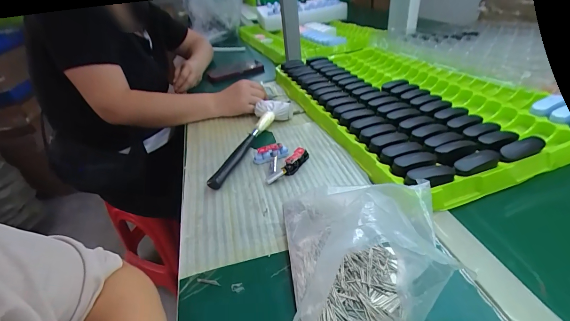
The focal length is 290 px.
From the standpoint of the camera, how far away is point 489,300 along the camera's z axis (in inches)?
10.62

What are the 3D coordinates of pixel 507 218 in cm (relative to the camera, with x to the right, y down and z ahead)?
(27.5, 7.1, 35.5)

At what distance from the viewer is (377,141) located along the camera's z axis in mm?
436

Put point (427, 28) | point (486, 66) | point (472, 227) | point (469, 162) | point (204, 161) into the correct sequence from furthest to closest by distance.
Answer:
point (427, 28) > point (486, 66) > point (204, 161) > point (469, 162) > point (472, 227)

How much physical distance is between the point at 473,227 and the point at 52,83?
2.665ft

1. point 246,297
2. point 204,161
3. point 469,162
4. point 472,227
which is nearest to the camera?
point 246,297

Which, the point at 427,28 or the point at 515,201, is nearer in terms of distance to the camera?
the point at 515,201

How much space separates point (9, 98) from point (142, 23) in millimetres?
1112

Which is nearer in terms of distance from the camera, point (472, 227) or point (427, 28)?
point (472, 227)

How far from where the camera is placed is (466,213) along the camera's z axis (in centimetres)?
36.4

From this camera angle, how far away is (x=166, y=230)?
3.034ft

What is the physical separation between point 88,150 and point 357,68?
699 mm

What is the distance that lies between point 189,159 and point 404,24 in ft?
2.52

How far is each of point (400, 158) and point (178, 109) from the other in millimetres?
472

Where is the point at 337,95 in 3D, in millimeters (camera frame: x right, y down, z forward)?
(110, -135, 596)

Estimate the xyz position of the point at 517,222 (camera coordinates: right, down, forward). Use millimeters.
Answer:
(283, 75, 350)

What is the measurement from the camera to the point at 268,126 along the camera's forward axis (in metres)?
0.57

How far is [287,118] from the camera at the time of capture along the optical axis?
59.9 centimetres

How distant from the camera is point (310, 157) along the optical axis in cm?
49.5

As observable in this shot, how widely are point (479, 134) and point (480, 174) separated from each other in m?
0.09

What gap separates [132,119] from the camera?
0.62 metres

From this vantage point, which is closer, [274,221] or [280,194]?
[274,221]

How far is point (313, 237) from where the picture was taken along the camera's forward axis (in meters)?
0.33
